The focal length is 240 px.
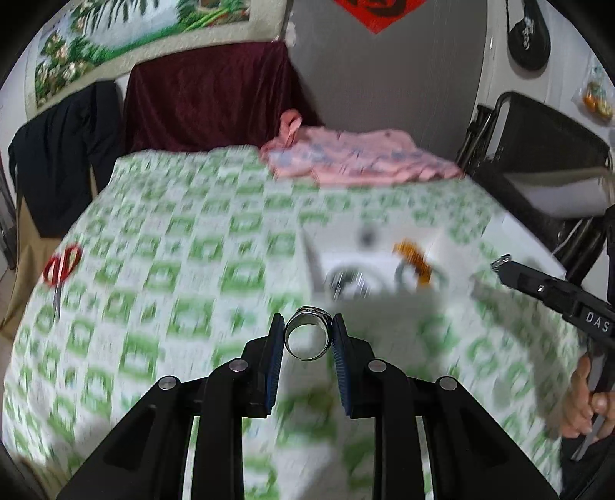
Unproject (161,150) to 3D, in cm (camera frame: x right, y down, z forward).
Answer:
(-37.7, -28.4, 47.1)

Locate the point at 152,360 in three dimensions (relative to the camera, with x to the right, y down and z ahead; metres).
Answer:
(-0.135, 0.085, 0.160)

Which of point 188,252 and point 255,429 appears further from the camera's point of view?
point 188,252

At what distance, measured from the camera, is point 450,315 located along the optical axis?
0.222m

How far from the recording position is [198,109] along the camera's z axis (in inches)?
17.25

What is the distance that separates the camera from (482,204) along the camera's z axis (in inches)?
17.45

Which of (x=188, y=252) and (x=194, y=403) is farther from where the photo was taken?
(x=188, y=252)

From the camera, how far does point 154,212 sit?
0.315 m

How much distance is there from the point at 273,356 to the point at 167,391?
4.4 cm

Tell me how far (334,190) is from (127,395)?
40.1 centimetres

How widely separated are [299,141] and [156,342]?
1.697 feet

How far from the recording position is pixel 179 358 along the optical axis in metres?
0.167

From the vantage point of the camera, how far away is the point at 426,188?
0.452 m

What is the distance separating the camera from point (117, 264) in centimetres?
23.2

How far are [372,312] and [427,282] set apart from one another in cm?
9.9

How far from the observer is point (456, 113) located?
67.3 centimetres

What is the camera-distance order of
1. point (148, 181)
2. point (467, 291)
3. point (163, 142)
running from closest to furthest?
point (467, 291), point (148, 181), point (163, 142)

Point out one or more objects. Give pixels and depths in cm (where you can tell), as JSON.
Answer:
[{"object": "wide silver ring", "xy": [308, 334]}, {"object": "white box", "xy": [315, 265], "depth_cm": 26.0}, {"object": "green-patterned cloth", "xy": [162, 269], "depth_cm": 23.5}]
